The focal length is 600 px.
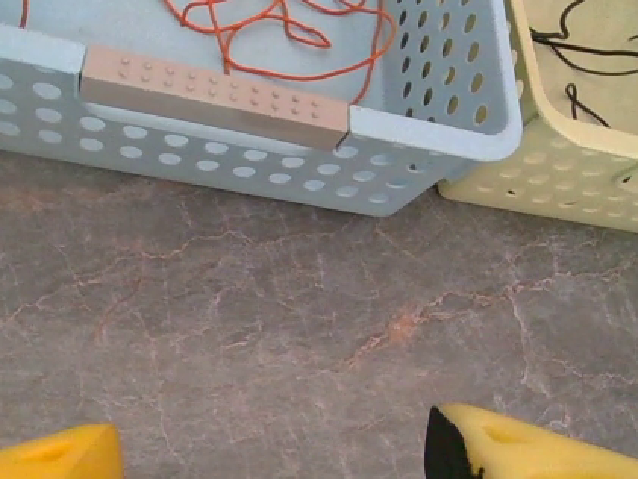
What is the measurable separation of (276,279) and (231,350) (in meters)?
0.036

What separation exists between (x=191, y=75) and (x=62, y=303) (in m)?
0.102

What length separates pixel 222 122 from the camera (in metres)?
0.175

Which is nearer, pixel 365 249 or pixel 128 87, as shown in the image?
pixel 128 87

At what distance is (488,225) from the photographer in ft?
0.981

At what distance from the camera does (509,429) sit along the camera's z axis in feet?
0.266

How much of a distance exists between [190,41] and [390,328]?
0.158 meters

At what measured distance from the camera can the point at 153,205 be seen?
0.782ft

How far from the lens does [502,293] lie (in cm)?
28.6

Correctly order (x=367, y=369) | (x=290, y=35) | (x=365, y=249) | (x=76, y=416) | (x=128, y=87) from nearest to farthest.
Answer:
(x=128, y=87) < (x=76, y=416) < (x=367, y=369) < (x=365, y=249) < (x=290, y=35)

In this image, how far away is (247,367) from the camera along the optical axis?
0.750ft

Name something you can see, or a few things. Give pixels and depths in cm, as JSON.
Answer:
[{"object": "yellow-green basket", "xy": [576, 178], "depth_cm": 26.4}, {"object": "pale blue basket", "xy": [167, 140], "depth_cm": 20.5}]

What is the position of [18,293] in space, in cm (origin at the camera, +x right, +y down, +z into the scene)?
(-10.8, 2.0, 20.7)

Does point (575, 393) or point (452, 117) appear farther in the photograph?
point (575, 393)

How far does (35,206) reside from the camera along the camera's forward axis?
0.722 feet

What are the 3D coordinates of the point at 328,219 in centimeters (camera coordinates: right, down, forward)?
(0.4, -0.9, 26.6)

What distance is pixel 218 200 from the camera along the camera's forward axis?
25.0cm

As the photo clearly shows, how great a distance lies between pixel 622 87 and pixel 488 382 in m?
0.218
